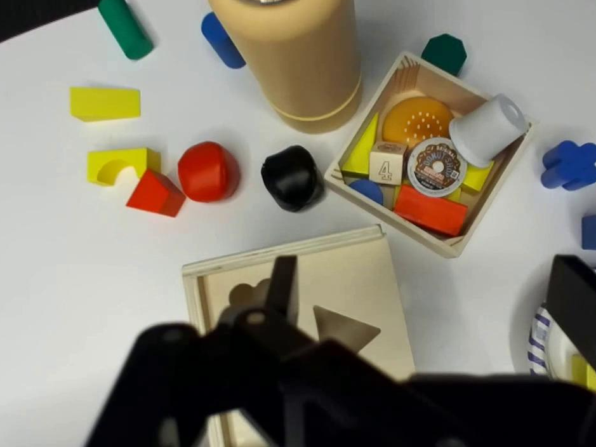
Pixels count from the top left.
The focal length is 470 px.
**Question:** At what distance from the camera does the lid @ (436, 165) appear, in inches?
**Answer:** About 15.6 inches.

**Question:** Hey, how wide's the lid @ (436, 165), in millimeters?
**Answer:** About 46 millimeters.

